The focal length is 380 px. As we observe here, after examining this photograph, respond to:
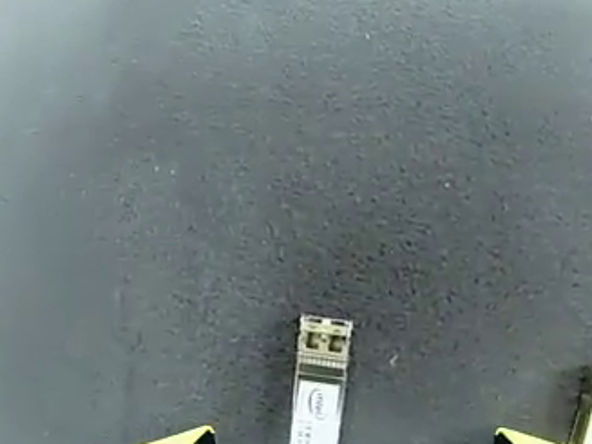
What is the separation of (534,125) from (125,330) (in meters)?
0.156

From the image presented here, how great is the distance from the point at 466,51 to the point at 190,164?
0.104 meters

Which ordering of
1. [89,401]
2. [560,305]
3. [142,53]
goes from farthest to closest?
[142,53] → [89,401] → [560,305]

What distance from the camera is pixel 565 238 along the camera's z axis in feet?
0.324

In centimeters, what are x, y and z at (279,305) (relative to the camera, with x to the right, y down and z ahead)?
(-0.5, 2.4, 11.1)

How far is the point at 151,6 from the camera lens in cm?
15.2

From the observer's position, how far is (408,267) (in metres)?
0.106

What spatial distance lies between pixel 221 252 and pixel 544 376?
0.108m

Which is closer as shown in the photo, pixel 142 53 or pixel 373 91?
pixel 373 91

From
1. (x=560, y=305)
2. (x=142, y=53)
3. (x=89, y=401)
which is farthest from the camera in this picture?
(x=142, y=53)

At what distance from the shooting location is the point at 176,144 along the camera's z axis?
0.427ft

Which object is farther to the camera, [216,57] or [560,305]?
[216,57]

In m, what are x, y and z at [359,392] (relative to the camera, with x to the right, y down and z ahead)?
(0.018, 0.049, 0.101)

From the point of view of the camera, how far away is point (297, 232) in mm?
115

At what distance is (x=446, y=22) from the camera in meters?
0.123

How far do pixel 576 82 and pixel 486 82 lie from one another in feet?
0.129

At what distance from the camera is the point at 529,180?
0.344 ft

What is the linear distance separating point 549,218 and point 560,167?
1.9 centimetres

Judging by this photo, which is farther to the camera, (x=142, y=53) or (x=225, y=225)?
(x=142, y=53)

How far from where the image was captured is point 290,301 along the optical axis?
0.363 feet

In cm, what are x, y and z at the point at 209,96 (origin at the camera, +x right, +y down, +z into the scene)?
(-3.2, -4.6, 13.2)

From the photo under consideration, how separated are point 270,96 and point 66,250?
9.6cm

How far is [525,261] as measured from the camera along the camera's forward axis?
3.93 inches
